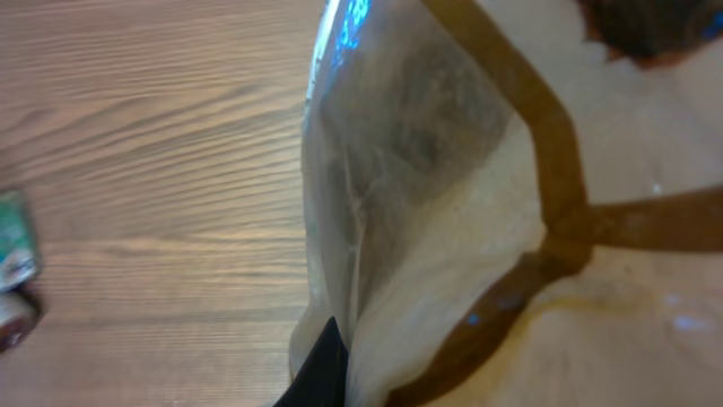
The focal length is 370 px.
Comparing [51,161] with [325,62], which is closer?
[325,62]

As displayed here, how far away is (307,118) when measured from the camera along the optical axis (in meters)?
0.298

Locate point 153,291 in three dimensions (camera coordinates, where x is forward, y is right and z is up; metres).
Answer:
(0.329, -0.186, -0.081)

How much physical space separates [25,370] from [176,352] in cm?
15.3

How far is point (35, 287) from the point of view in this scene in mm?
336

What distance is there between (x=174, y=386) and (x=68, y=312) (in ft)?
0.393

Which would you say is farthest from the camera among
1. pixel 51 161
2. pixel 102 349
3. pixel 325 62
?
pixel 102 349

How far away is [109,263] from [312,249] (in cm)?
18.7

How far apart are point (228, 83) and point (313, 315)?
0.209 metres

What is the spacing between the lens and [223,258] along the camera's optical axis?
321 mm

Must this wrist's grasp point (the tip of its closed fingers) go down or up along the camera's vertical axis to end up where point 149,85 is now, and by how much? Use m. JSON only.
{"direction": "up", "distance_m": 0.132}

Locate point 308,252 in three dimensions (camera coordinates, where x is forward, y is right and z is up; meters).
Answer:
(0.313, -0.042, -0.043)

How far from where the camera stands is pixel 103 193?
319 millimetres

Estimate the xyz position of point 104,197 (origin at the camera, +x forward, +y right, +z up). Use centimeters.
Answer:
(31.9, -22.3, 0.4)

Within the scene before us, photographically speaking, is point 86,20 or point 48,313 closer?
point 86,20

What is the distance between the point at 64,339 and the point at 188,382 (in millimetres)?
124

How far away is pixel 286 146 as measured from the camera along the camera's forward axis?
30.3 cm

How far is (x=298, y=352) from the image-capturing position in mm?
329

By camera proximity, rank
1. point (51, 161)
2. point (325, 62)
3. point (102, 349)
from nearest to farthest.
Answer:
point (325, 62) < point (51, 161) < point (102, 349)

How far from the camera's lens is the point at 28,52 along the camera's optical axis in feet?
1.001

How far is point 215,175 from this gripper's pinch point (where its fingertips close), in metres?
0.254

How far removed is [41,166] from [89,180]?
0.148 ft

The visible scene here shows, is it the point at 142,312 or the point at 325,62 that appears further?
the point at 142,312

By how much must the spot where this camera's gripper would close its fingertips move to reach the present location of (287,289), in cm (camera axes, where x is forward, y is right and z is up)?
(22.7, -6.2, -4.2)

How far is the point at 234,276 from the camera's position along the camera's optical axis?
0.322 meters

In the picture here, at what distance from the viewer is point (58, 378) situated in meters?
0.348
